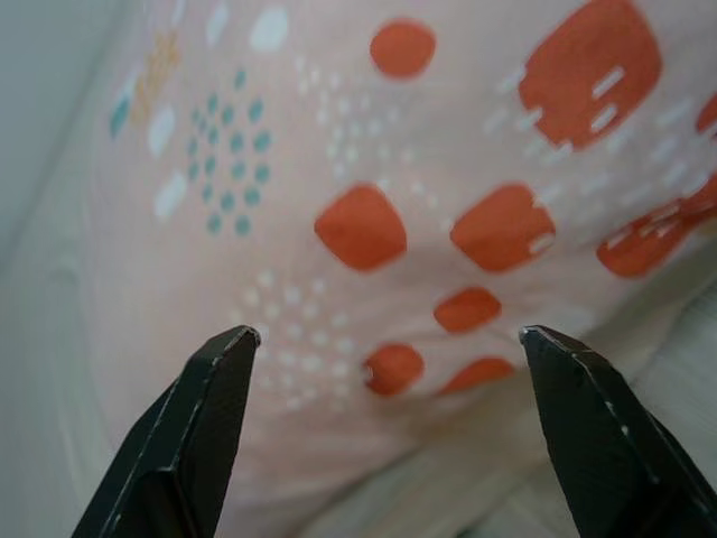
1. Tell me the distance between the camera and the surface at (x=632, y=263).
I'd estimate 20.1 cm.
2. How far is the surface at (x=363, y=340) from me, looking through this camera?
About 20.2 cm from the camera.
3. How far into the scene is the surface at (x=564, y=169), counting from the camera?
Its depth is about 16.8 cm.
